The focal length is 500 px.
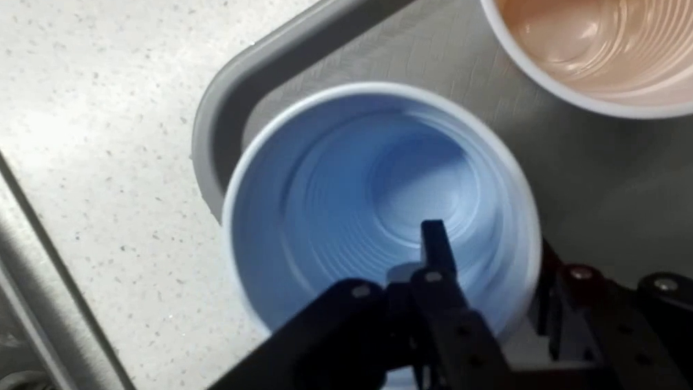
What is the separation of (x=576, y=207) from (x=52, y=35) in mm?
288

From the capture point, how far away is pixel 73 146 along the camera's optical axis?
0.290 meters

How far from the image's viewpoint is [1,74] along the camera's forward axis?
0.291 meters

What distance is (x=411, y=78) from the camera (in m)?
0.248

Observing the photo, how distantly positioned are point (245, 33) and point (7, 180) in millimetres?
162

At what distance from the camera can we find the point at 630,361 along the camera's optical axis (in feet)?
0.273

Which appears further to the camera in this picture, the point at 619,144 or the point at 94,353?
the point at 94,353

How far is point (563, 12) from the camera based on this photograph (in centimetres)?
23.1

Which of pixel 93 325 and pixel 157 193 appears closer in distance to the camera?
pixel 157 193

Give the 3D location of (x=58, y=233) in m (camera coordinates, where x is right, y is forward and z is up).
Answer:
(-0.163, 0.301, -0.022)

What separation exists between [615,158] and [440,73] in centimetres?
9.6

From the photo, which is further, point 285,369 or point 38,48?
point 38,48

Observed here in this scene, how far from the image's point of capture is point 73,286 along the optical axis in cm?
30.5

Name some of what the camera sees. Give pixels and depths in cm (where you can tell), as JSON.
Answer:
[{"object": "orange cup", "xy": [630, 34], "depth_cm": 21.8}, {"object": "blue cup", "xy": [349, 156]}]

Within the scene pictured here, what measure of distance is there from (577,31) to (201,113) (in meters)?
0.186

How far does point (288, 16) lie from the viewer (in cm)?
25.8

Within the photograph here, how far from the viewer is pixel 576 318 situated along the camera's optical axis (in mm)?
103

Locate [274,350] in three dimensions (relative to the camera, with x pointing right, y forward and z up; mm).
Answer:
(-14, 102, -31)
